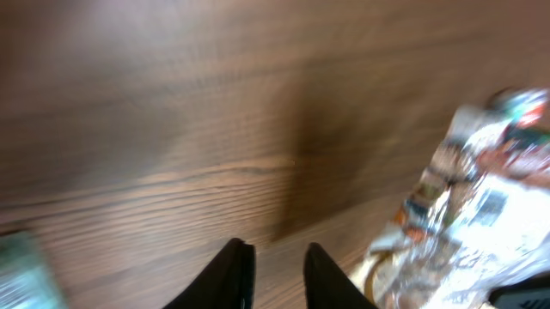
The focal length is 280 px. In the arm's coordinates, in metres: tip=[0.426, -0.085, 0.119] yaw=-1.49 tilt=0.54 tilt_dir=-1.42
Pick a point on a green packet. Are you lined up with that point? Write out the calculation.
Green packet: at (25, 266)
Going straight down, the gripper lands at: (179, 137)
Offset right in the picture ≈ -0.098 m
Offset up in the picture ≈ -0.054 m
Picture right, in the arm's axes = (cos(yaw), sin(yaw)) = (cos(-1.49), sin(-1.49)) = (0.081, -0.997)
Picture up, in the arm's axes = (-sin(yaw), cos(yaw)) = (0.997, 0.081)
Move = offset right × picture right + offset up × picture up = -0.098 × (0.081, -0.997) + (-0.054) × (0.997, 0.081) = (-0.062, 0.093) m
New position = tip + move = (0.426, -0.085) + (-0.062, 0.093) = (0.364, 0.008) m
Distance to move = √((-0.062)² + 0.093²) = 0.112 m
Lined up (within 0.02 m)? 0.112 ≥ 0.02, so no
